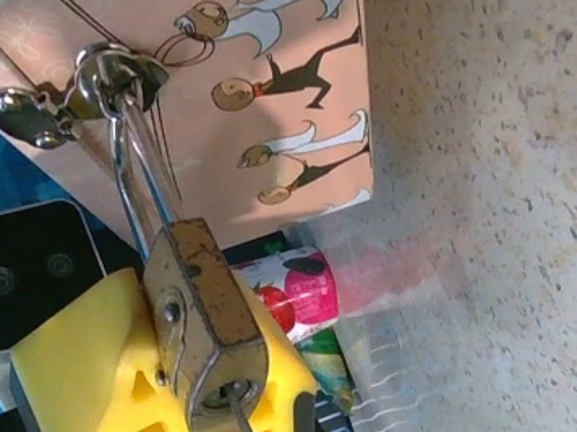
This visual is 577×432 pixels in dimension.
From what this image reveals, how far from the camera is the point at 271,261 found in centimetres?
47.0

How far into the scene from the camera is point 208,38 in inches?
5.23

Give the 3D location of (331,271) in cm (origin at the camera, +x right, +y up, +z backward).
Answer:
(3.1, -4.0, -45.7)

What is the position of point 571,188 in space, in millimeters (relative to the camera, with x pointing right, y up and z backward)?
(60, 6, -136)

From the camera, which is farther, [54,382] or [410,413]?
[410,413]

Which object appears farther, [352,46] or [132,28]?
[352,46]

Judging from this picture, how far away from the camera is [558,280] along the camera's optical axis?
0.153 m

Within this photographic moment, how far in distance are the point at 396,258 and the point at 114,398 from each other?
0.196 meters

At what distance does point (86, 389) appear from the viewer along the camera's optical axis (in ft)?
0.356

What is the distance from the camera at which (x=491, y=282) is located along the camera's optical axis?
0.628ft

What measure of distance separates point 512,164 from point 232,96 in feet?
0.228

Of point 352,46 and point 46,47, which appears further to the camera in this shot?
point 352,46

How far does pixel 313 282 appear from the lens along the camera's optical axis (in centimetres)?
45.5

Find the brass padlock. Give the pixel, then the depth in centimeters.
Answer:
[200, 301], 9.3 centimeters

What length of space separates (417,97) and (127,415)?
0.136m

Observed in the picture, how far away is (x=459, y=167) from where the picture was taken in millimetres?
188

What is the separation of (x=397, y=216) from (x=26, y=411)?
0.173 metres

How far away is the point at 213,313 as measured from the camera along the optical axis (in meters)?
0.092
